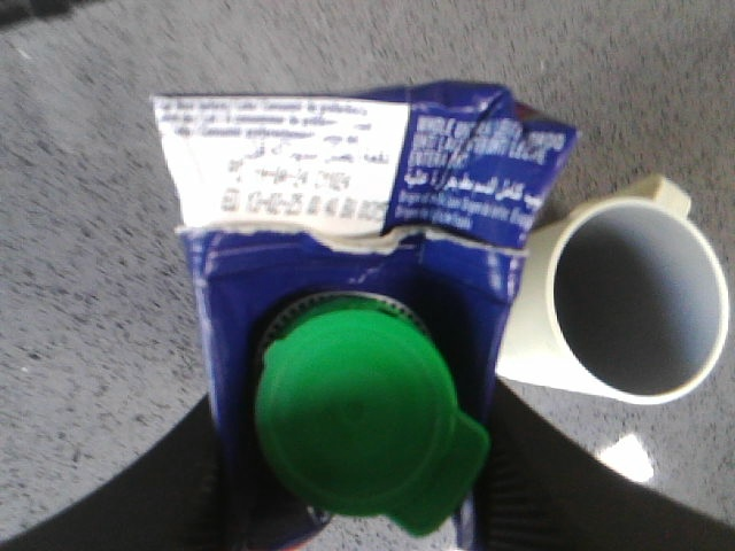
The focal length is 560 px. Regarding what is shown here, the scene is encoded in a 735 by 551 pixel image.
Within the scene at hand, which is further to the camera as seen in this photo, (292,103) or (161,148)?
(161,148)

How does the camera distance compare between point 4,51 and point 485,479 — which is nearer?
point 485,479

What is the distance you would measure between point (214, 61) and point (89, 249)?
122mm

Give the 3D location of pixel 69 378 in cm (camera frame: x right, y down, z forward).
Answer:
(-14.3, 6.1, 27.2)

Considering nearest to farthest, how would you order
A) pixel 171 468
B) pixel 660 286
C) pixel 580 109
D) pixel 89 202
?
1. pixel 171 468
2. pixel 660 286
3. pixel 89 202
4. pixel 580 109

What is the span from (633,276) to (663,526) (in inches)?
9.18

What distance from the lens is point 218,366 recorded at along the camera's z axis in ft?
0.265

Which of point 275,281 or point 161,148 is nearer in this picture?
point 275,281

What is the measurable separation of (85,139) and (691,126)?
1.205 feet

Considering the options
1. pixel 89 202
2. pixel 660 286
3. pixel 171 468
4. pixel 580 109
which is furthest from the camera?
pixel 580 109

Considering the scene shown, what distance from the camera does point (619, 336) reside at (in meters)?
0.281

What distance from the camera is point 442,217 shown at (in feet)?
0.292

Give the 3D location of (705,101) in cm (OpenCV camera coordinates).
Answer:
(22.5, -9.9, 37.8)

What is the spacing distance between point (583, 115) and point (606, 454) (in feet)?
0.675

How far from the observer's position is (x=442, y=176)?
0.284 ft

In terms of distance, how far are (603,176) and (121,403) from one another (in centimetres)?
30.4

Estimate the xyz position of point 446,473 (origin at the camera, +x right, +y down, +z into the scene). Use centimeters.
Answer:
(1.2, 3.3, 8.4)

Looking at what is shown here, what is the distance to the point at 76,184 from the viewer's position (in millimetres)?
286

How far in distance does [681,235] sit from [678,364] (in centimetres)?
5.7

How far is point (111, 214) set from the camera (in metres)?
0.288

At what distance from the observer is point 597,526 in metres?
0.064

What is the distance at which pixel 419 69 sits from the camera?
0.347 meters

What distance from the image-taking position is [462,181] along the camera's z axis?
0.085m
